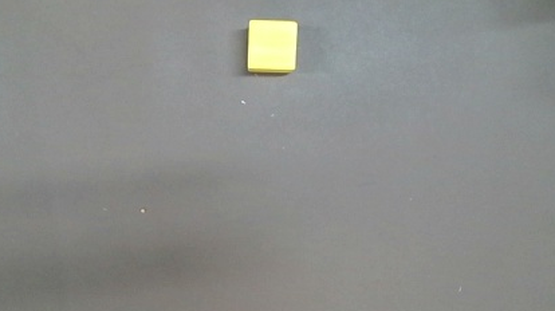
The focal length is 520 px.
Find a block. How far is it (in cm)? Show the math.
Position in the image: (271, 44)
Opposite edges: (272, 19), (272, 74)
Apparent size = 74 - 19 = 55 px
Real size ≈ 5.5 cm
Depth = focal length * real size / apparent size = 520 * 5.5 / 55 = 52.0 cm
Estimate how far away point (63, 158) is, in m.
0.607
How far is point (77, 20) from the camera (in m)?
0.580
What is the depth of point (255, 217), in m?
0.615
